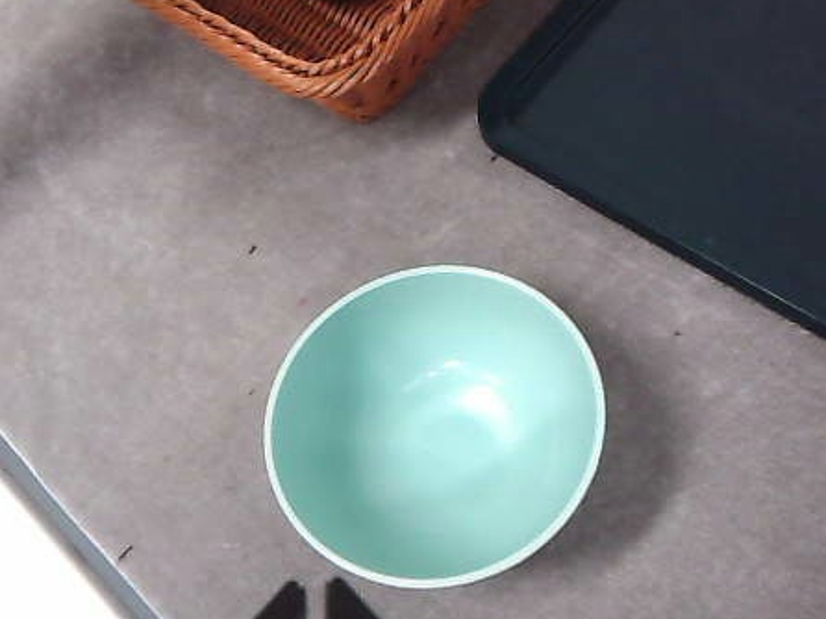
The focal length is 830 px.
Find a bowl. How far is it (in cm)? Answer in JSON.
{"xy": [434, 423], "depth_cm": 35.0}
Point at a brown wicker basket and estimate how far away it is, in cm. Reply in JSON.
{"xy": [347, 56], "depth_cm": 35.2}
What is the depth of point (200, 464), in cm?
37.8
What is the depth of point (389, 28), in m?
0.35
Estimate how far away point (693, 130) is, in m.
0.36
